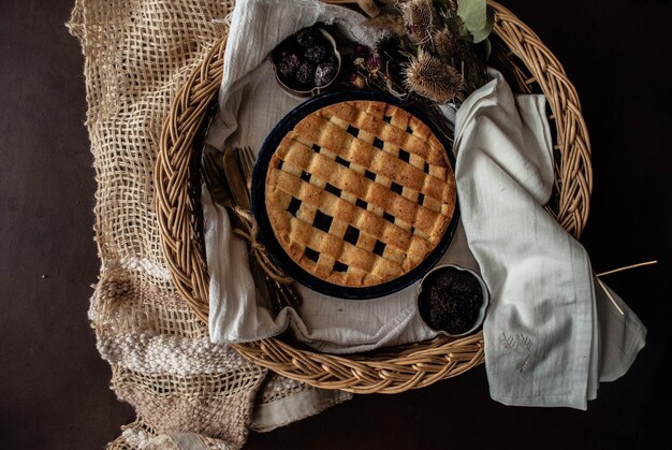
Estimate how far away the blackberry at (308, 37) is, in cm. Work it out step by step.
Endpoints: (295, 37), (317, 37)
True size: about 4.0 cm
Size in pixels = 317 - 295 = 22 px
Focal length: about 580 px
Distance from the camera = focal length * true size / size in pixels = 580 * 4.0 / 22 = 105.5 cm
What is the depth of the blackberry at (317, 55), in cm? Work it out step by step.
Endpoints: (304, 54), (327, 54)
True size: about 4.1 cm
Size in pixels = 327 - 304 = 23 px
Distance from the camera = focal length * true size / size in pixels = 580 * 4.1 / 23 = 103.4 cm
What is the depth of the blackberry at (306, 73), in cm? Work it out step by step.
Endpoints: (305, 61), (305, 84)
True size: about 4.2 cm
Size in pixels = 84 - 61 = 23 px
Distance from the camera = focal length * true size / size in pixels = 580 * 4.2 / 23 = 105.9 cm
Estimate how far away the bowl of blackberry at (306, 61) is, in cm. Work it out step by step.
Endpoints: (276, 81), (336, 43)
True size: about 12.8 cm
Size in pixels = sqrt((336 - 276)^2 + (81 - 43)^2) = 71 px
Distance from the camera = focal length * true size / size in pixels = 580 * 12.8 / 71 = 104.6 cm
